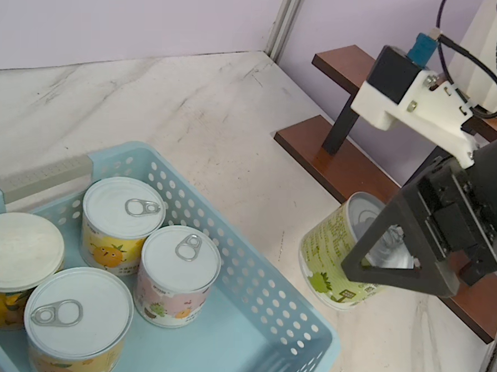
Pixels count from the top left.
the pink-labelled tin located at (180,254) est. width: 6.7 cm
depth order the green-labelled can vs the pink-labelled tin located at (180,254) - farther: the pink-labelled tin
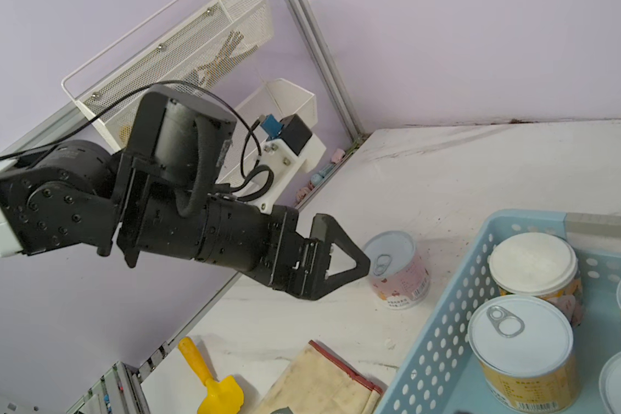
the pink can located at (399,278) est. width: 6.8 cm
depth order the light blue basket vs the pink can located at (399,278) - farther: the pink can
